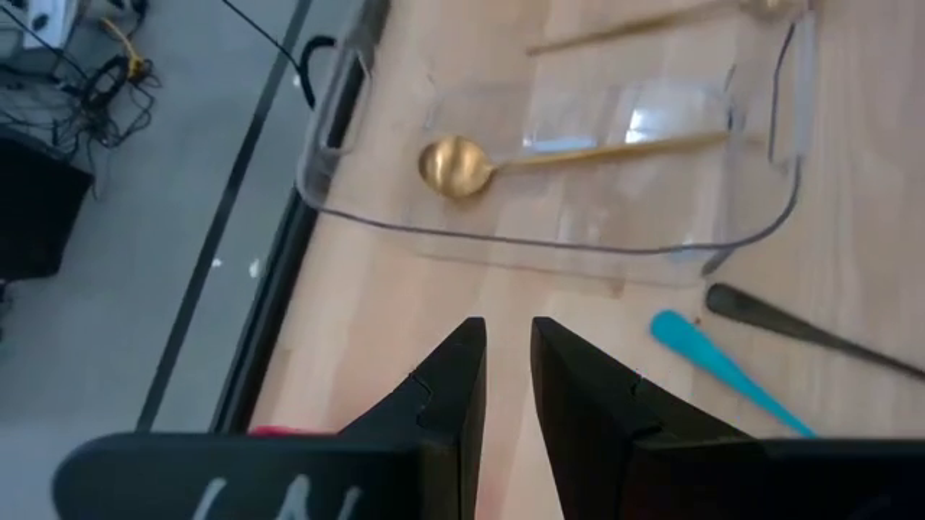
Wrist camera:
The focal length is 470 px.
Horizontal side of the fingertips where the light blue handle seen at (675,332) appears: right
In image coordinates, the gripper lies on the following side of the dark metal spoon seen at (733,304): left.
